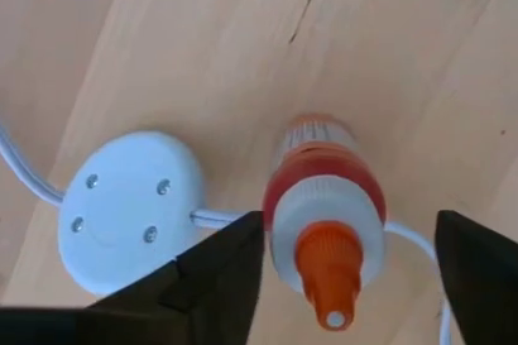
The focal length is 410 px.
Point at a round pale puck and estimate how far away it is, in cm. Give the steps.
Location: (130, 212)
Opposite edges: (58, 250), (198, 166)
Size in pixels = √((198 - 58)² + (250 - 166)²) = 163 px
Physical size ≈ 6.7 cm
Distance = focal length · physical size / size in pixels = 410 · 6.7 / 163 = 16.9 cm
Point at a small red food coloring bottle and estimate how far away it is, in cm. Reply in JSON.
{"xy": [321, 201], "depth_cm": 9.7}
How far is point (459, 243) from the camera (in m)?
0.083
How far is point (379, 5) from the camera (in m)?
0.173
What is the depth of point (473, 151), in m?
0.191
